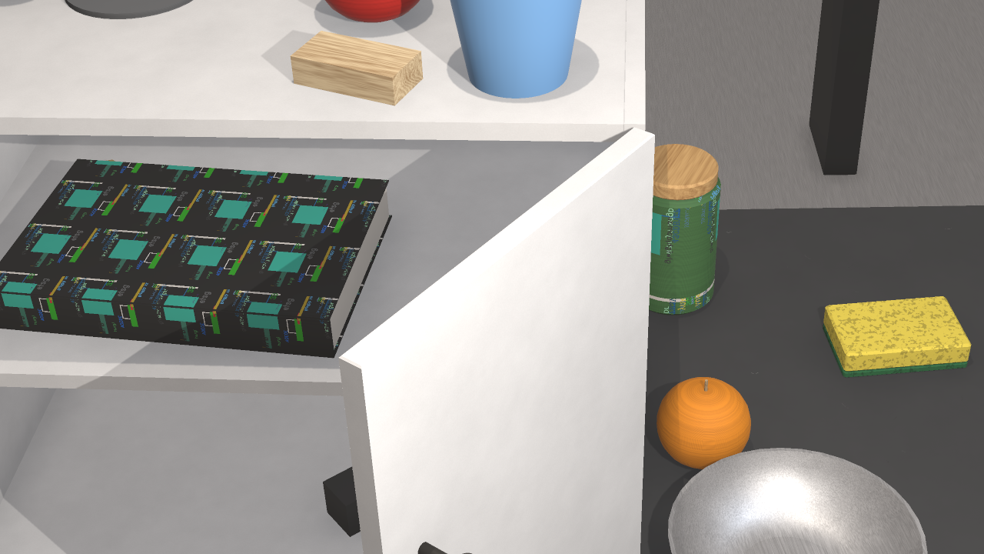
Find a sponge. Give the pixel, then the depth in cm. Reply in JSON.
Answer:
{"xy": [895, 336], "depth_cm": 125.7}

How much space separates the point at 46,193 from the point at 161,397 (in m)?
0.21

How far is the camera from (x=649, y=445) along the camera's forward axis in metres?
1.20

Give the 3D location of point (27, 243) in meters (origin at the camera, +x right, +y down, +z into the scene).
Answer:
(-0.329, -0.024, 1.038)

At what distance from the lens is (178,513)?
3.735 feet

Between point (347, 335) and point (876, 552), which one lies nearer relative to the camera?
point (347, 335)

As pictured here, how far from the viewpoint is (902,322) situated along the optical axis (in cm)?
127.3

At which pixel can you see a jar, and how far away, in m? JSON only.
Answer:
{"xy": [683, 228], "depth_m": 1.270}

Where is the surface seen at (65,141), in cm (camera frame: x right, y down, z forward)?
(-35.3, -11.2, 121.2)

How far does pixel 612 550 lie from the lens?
0.97 metres

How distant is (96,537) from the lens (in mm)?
1121

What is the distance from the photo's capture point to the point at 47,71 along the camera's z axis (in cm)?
89.6

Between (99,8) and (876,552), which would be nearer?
(99,8)

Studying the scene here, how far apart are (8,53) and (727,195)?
2.12 metres

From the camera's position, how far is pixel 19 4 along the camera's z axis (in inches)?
38.32

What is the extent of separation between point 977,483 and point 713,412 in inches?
8.60

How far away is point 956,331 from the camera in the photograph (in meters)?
1.26

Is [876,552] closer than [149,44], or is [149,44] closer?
[149,44]

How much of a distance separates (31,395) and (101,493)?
0.376 ft
